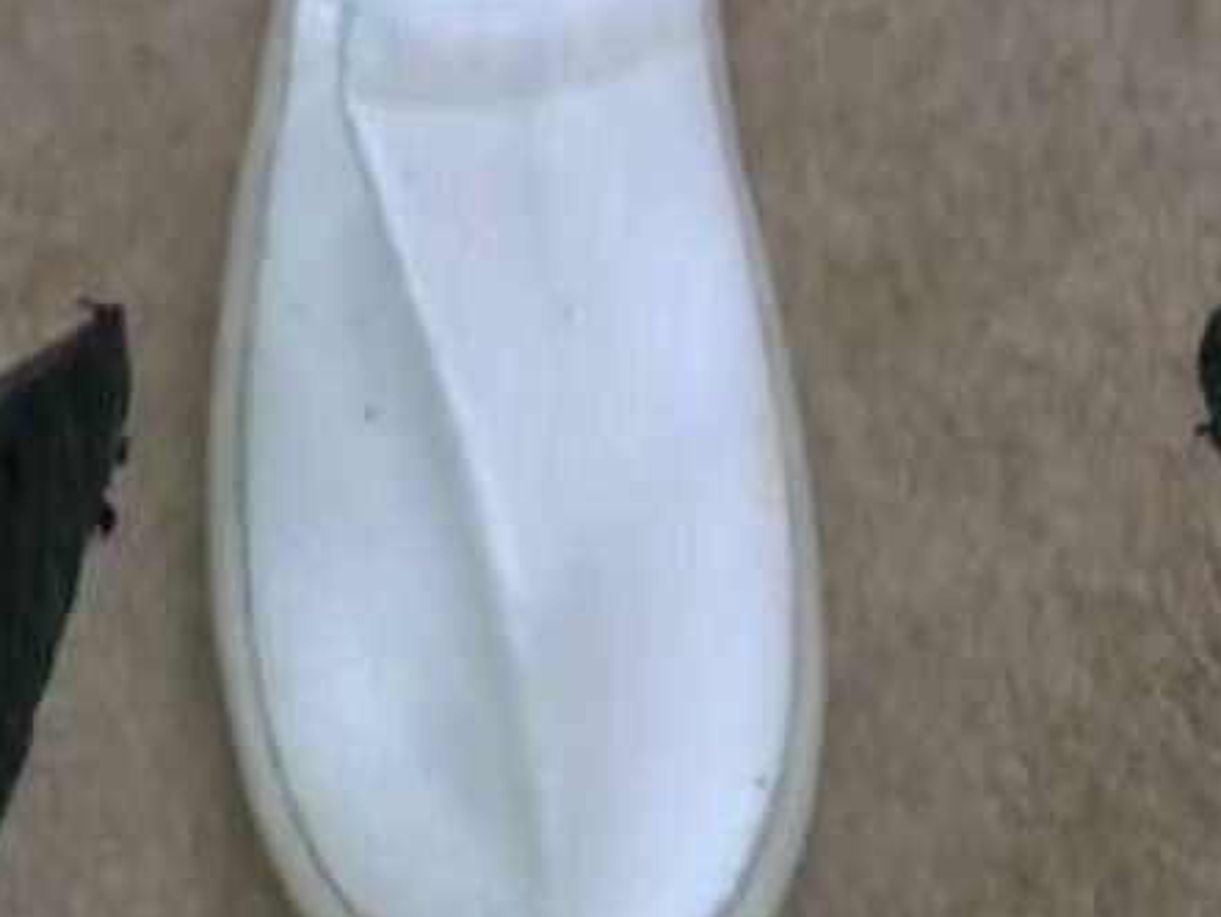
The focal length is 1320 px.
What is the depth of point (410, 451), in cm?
23.2
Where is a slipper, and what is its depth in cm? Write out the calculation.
Position in the image: (506, 291)
Opposite edges: (226, 247), (753, 207)
Size in the image = sqrt((753 - 226)^2 + (247 - 207)^2) = 529 px
Physical size ≈ 10.5 cm
Depth = focal length * physical size / size in the image = 1320 * 10.5 / 529 = 26.2 cm
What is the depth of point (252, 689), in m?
0.226
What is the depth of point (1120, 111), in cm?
31.9
